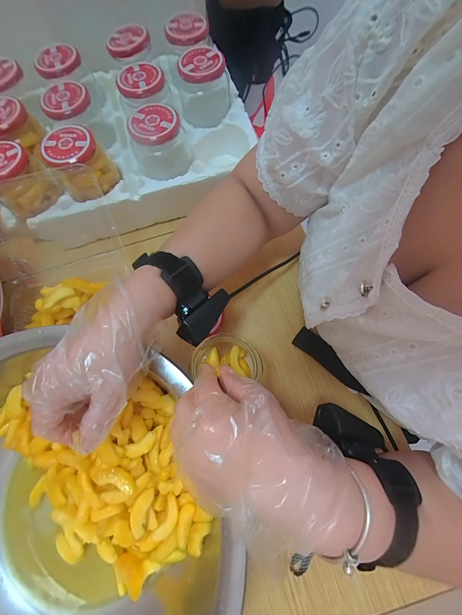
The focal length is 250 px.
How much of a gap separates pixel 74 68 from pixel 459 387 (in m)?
0.65

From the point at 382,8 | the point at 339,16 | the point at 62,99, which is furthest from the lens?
the point at 62,99

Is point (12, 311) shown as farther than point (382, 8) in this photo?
Yes

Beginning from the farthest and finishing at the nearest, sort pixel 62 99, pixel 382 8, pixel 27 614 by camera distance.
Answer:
pixel 62 99
pixel 27 614
pixel 382 8

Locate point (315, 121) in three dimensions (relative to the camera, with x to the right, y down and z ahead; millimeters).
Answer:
(73, -162, 220)

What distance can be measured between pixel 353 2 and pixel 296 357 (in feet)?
1.15

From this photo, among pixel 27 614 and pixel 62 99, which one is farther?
pixel 62 99

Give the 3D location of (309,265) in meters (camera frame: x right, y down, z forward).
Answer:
(0.090, -0.048, 0.289)

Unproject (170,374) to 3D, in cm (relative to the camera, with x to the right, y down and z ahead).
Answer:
(-6.2, 7.0, 26.2)

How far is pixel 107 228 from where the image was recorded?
43.1 centimetres

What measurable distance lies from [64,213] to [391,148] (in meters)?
0.42

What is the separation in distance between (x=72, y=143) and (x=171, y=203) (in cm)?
14.7

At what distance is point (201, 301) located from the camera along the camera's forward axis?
28.1cm

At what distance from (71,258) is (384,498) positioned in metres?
0.51

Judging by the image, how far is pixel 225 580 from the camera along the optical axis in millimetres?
210

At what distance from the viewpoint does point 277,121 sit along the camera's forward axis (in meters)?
0.23

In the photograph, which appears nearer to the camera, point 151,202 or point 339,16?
point 339,16

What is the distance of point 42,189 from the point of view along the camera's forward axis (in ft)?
1.17

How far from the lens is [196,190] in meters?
0.41

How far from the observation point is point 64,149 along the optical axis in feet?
1.12

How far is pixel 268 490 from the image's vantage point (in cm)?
16.0

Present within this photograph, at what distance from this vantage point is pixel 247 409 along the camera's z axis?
17.8cm

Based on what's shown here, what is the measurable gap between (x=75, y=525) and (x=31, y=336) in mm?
212
